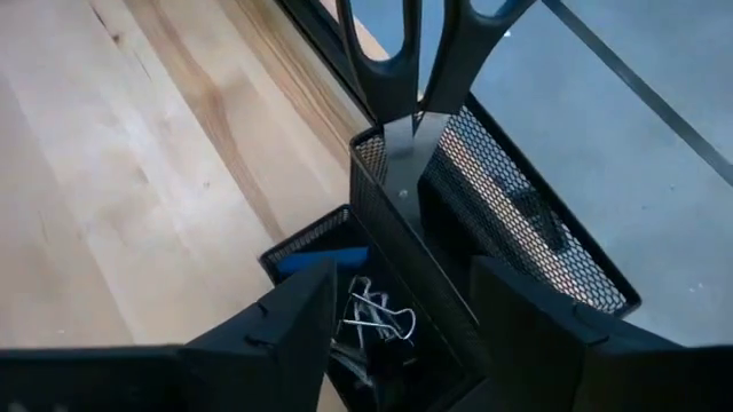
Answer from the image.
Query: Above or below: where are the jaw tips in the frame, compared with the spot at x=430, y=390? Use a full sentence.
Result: The jaw tips appear above the spot at x=430, y=390 in the frame.
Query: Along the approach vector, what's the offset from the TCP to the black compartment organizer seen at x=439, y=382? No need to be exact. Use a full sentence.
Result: Moving straight along its axis, the tool tip reaches the level of the black compartment organizer seen at x=439, y=382 after 0.06 meters.
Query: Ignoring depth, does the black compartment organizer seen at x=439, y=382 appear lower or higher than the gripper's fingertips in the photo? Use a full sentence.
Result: The black compartment organizer seen at x=439, y=382 is lower in the photo.
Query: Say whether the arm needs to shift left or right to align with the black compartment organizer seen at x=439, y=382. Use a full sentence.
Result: Relative to the gripper, the black compartment organizer seen at x=439, y=382 is on the right.
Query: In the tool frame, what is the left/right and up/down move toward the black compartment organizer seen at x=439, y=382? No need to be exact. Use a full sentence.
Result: The in-plane displacement from the gripper axis to the black compartment organizer seen at x=439, y=382 amounts to 0.02 meters right and 0.10 meters down.
